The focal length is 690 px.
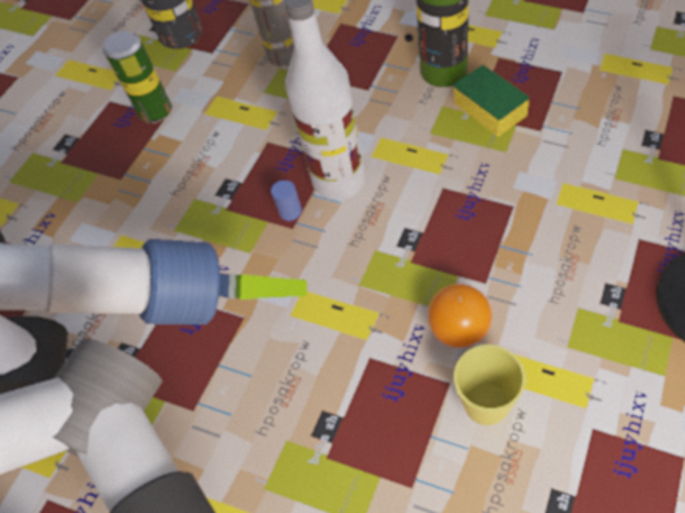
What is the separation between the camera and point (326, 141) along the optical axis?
88.3 cm

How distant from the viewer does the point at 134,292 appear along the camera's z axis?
62.7cm

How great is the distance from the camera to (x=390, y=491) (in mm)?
752

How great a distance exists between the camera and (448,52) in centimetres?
101.8

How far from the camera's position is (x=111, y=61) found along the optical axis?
1.014 metres

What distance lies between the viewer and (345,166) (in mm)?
930

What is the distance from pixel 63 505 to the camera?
0.802 m
